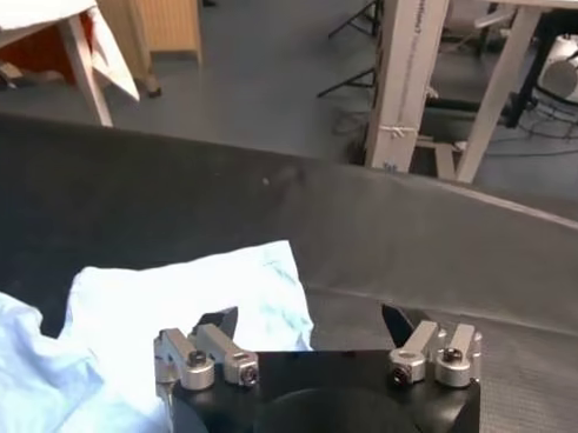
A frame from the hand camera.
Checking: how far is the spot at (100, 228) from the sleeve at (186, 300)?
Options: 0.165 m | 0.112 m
0.112 m
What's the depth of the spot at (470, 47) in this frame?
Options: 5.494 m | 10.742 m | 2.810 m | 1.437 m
2.810 m
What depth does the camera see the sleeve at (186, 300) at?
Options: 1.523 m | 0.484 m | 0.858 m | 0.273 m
0.273 m
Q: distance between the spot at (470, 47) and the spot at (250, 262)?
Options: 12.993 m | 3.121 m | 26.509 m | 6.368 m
3.121 m
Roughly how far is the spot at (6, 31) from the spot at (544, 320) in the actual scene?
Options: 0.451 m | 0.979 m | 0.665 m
0.979 m
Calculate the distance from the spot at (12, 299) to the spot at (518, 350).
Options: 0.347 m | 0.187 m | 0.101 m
0.347 m
